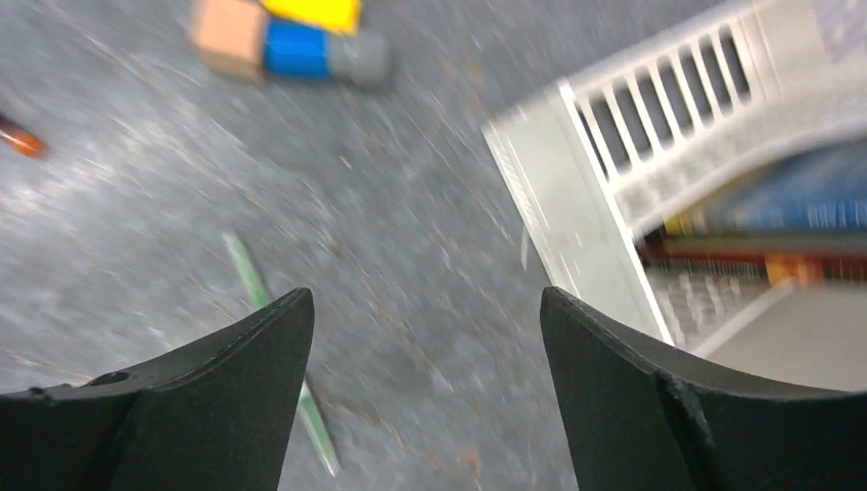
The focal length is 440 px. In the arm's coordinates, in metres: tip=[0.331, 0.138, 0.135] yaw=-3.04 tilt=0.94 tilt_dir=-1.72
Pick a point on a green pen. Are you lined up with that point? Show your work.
Green pen: at (311, 418)
Going straight down, the gripper lands at: (359, 276)
Gap right in the picture ≈ -0.030 m
Gap up in the picture ≈ -0.082 m
Picture right, in the arm's axes = (cos(yaw), sin(yaw)) = (cos(-3.04), sin(-3.04)) = (-0.995, -0.101)
Picture up, in the arm's axes = (-sin(yaw), cos(yaw)) = (0.101, -0.995)
Move = gap right × picture right + gap up × picture up = -0.030 × (-0.995, -0.101) + (-0.082) × (0.101, -0.995) = (0.022, 0.085) m
New position = tip + move = (0.331, 0.138) + (0.022, 0.085) = (0.353, 0.223) m
Distance to move = √(0.022² + 0.085²) = 0.088 m
Lined up (within 0.02 m)? 0.088 ≥ 0.02, so no
